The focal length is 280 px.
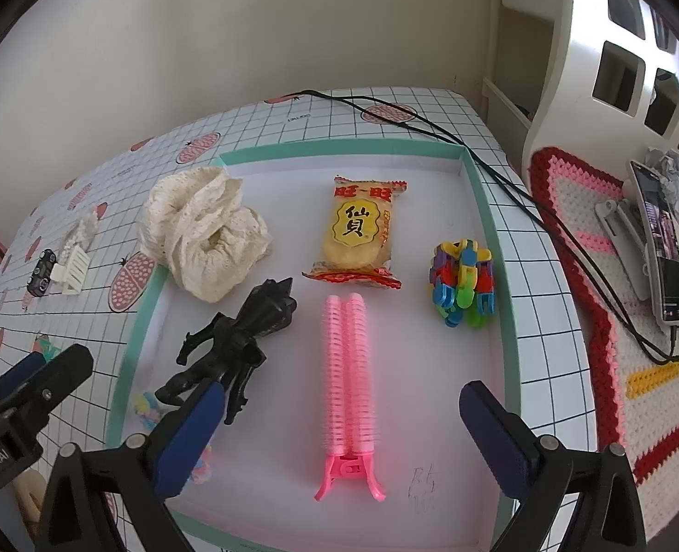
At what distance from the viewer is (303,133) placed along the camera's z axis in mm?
302

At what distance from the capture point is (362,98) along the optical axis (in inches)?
13.33

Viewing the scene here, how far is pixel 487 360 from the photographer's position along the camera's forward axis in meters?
0.145

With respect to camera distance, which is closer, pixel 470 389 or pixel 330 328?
pixel 470 389

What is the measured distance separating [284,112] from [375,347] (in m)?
0.342

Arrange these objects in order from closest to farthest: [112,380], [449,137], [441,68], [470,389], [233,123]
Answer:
1. [470,389]
2. [112,380]
3. [449,137]
4. [233,123]
5. [441,68]

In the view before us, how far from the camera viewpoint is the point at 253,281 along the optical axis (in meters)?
0.191

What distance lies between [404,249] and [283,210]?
0.102 m

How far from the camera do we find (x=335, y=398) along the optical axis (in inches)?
4.88

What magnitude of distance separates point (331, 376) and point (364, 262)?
0.067m

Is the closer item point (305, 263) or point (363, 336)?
point (363, 336)

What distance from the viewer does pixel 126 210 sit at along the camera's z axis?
11.29 inches

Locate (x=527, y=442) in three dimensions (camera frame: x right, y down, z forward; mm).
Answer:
(53, 46, 56)

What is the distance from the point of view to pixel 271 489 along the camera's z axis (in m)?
0.120

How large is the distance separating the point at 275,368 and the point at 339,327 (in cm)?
4.9

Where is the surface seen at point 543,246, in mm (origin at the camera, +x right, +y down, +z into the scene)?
(164, -28, 185)

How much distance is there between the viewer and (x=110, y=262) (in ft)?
0.783
